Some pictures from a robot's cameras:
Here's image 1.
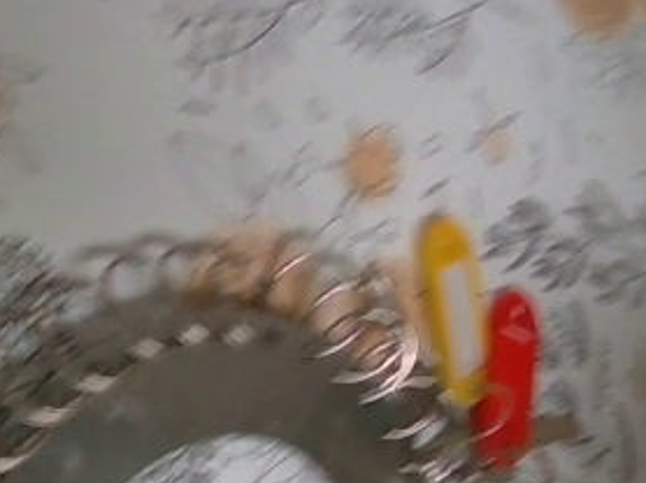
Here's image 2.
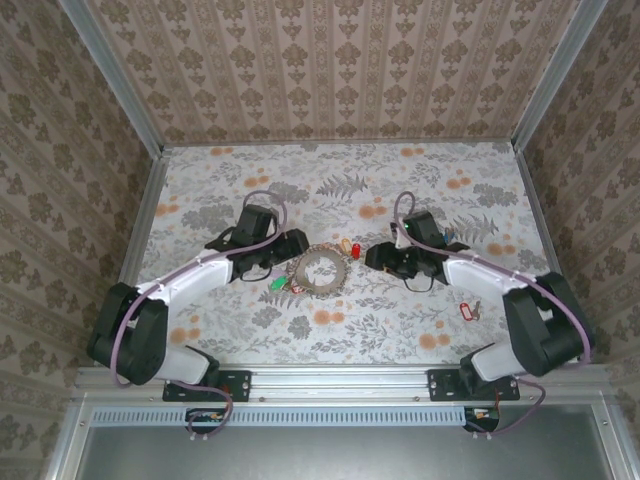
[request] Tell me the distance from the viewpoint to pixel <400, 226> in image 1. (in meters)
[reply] Approximately 0.237 m.
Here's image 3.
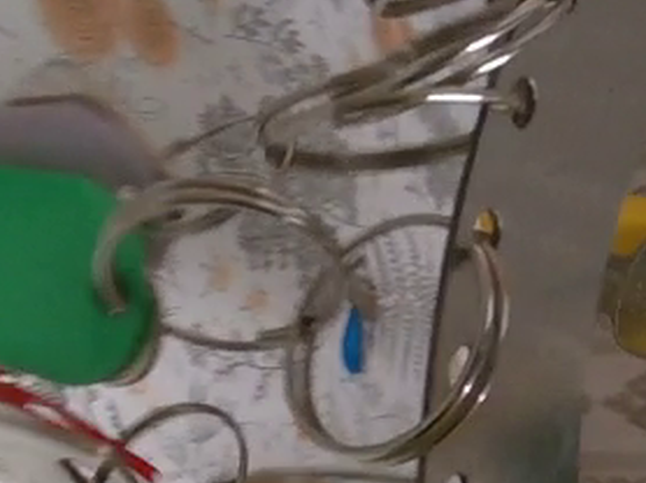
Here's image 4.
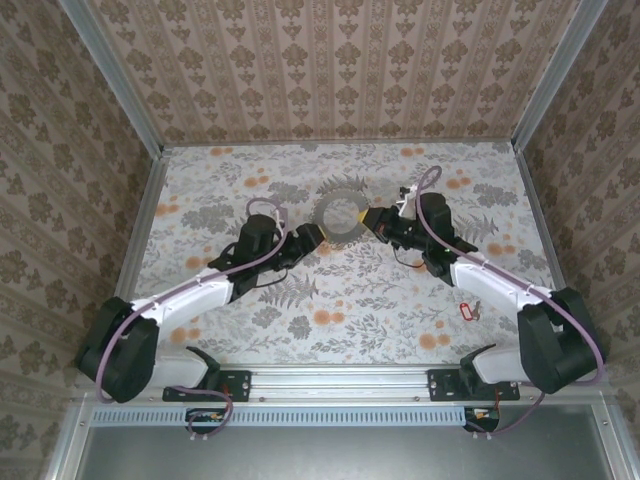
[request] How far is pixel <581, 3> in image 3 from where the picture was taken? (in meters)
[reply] I'd say 0.094 m.
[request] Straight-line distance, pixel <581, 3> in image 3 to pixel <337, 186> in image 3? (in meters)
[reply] Roughly 0.388 m in a straight line.
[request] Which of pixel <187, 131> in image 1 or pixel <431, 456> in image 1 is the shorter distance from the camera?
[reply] Pixel <187, 131> in image 1, it seems.
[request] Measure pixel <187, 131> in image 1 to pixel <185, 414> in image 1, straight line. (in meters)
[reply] That's roughly 0.060 m.
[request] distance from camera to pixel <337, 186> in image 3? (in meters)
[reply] It's 0.482 m away.
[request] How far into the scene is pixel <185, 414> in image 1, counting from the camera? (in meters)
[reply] Roughly 0.188 m.
